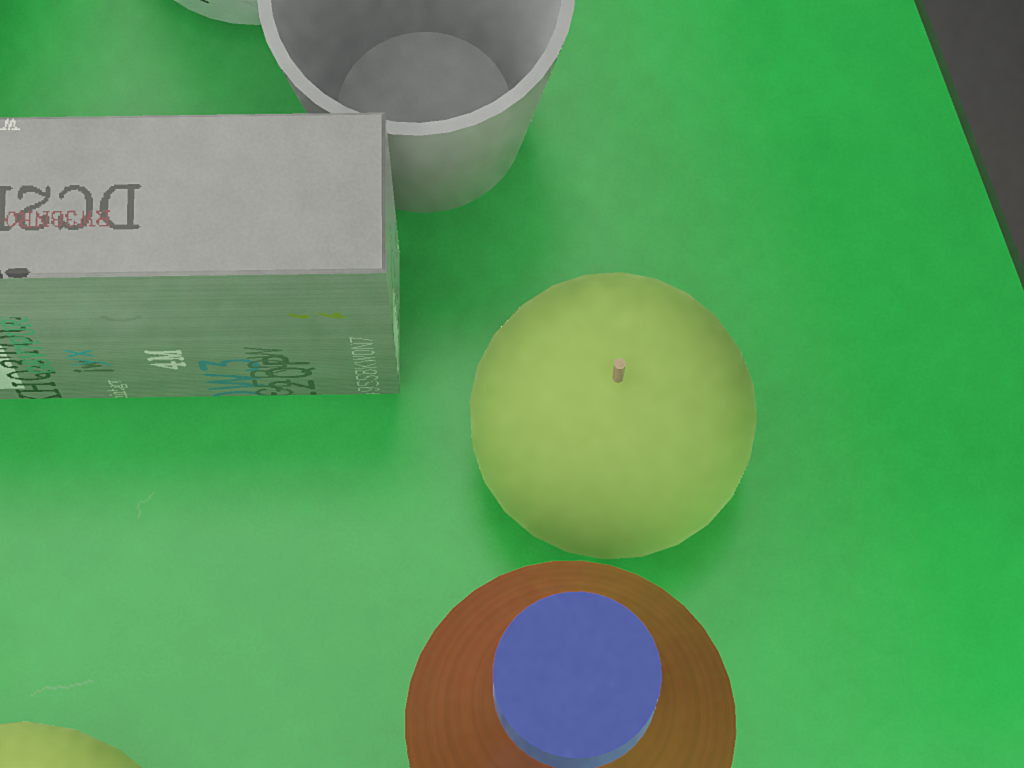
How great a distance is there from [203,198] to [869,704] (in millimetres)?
198

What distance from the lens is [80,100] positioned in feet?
2.307

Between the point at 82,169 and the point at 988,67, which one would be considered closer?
the point at 82,169

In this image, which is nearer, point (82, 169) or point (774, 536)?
point (82, 169)

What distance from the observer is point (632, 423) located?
0.617 metres

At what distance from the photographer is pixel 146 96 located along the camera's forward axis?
70.4 cm

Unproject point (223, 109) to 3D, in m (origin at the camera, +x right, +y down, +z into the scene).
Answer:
(-0.072, -0.069, 0.703)

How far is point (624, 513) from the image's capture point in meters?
0.624

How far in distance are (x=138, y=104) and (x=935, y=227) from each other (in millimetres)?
200

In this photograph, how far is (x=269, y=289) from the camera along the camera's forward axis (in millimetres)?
604

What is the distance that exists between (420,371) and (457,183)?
0.048 m

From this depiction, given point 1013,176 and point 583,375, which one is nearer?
point 583,375

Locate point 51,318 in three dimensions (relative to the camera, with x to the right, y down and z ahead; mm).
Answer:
(-102, -14, 621)

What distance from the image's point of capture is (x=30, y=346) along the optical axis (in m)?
0.640

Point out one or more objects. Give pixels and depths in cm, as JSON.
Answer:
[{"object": "cup", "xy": [425, 80], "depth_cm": 70.1}]

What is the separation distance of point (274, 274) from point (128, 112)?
125 millimetres

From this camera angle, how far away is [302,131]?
60.4 cm

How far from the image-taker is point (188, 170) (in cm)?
60.1
